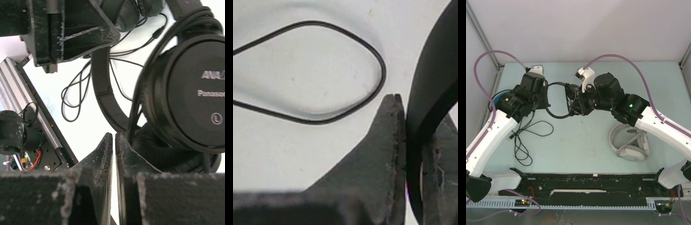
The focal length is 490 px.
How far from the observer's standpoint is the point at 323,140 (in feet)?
1.333

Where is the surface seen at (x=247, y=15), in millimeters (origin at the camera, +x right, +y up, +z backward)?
(-75, 76, -394)

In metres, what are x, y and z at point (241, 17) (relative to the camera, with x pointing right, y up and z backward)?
(-0.079, 0.074, -0.394)

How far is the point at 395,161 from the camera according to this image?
9.7cm

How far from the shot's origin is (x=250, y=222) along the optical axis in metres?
0.036

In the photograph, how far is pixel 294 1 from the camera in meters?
0.390

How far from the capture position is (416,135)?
10.8 centimetres

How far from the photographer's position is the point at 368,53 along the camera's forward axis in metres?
0.394

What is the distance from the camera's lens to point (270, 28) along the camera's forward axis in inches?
15.53

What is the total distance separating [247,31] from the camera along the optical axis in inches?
15.58

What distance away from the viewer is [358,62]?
1.296 feet

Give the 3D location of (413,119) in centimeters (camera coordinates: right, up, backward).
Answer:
(1.5, -0.2, -10.8)
